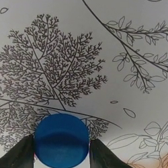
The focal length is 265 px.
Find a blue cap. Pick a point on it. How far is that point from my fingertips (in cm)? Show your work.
Where the fingertips would meet: pixel (61, 143), depth ≈ 14.9 cm
Blue cap: pixel (62, 140), depth ≈ 13.5 cm
Ahead = object depth − fingertip depth = 13.5 − 14.9 = -1.4 cm
Right of the fingertips ≈ 0.1 cm
Down from the fingertips ≈ -0.3 cm
Distance = √(ahead² + right² + down²) = √((-1.4)² + 0.1² + (-0.3)²) = 1.4 cm
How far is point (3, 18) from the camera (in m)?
0.118
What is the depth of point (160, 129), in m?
0.149
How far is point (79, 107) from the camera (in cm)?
14.2
